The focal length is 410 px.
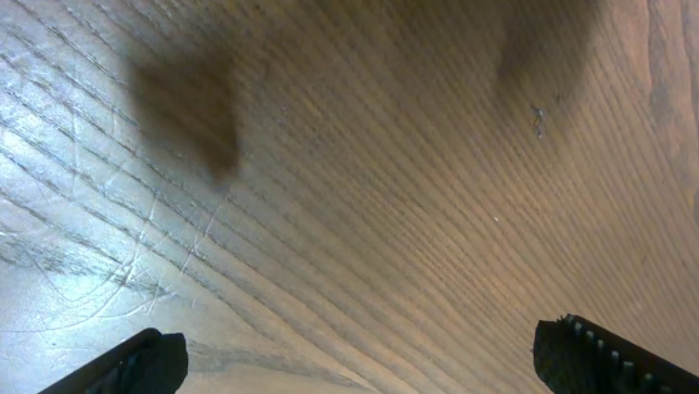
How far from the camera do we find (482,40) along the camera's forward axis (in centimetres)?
13.7

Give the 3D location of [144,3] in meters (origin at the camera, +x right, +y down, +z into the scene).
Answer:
(-0.052, -0.049, 0.102)

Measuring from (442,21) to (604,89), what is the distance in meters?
0.083

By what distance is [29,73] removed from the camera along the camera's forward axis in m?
0.100

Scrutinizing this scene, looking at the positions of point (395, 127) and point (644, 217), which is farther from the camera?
point (644, 217)

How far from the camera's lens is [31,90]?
0.102 m

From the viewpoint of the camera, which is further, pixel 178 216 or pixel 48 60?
pixel 178 216

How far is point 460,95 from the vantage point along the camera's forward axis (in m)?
0.143

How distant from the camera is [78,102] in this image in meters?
0.106

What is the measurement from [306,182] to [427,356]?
11.5cm

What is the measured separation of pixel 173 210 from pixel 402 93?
3.26 inches

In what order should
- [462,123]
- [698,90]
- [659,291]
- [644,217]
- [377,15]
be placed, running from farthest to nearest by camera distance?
[659,291] → [644,217] → [698,90] → [462,123] → [377,15]

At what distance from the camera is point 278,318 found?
6.22 inches

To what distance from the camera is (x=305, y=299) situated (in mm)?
158

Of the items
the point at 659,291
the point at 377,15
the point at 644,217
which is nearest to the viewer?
the point at 377,15

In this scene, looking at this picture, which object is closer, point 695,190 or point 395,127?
point 395,127

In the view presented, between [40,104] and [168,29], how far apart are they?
38 mm

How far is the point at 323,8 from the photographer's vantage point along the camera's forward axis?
116mm

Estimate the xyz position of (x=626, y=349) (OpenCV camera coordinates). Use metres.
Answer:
(0.048, 0.026, 0.069)

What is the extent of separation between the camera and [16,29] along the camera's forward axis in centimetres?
9.6

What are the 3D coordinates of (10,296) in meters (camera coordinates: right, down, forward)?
(-0.102, 0.030, 0.122)

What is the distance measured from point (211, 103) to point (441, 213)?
0.313 ft

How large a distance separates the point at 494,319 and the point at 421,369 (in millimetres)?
44
